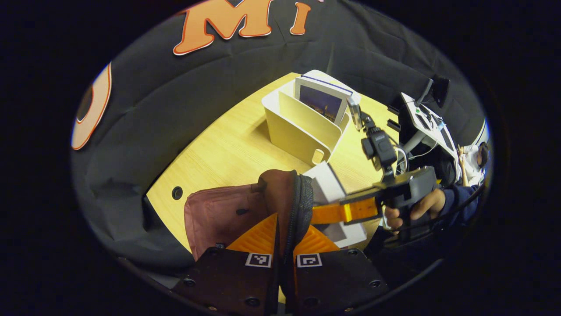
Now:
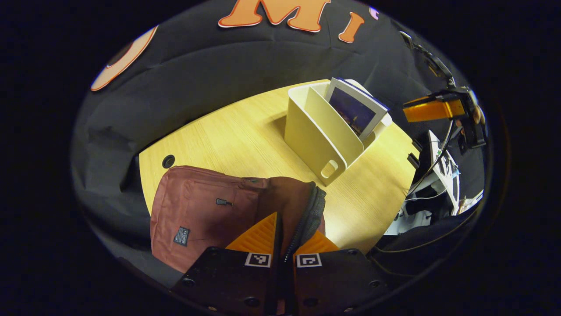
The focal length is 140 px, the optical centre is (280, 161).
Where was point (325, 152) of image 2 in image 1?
[310, 144]
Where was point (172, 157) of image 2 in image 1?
[178, 188]
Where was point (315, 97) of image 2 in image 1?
[286, 99]
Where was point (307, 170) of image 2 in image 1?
[300, 163]
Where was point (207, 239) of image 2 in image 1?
hidden
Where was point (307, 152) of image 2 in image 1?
[295, 148]
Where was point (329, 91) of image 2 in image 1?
[297, 90]
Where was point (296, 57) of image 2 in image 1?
[255, 64]
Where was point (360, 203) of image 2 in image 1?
[357, 178]
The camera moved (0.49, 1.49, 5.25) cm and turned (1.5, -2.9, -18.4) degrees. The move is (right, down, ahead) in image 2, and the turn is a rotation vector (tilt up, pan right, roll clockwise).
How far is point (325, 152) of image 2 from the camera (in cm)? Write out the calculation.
Match in image 1: (310, 144)
Lens distortion: small
Corrected for the turn = (310, 144) rotated by (-1.5, 2.9, 18.4) degrees = (321, 159)
Shift in y = 159 - 152 = 7 px, too small to triangulate
Depth by eye: about 32.0 cm
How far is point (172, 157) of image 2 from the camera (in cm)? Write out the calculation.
Match in image 1: (178, 188)
Lens distortion: too large to triangulate
Depth by eye: about 40.1 cm
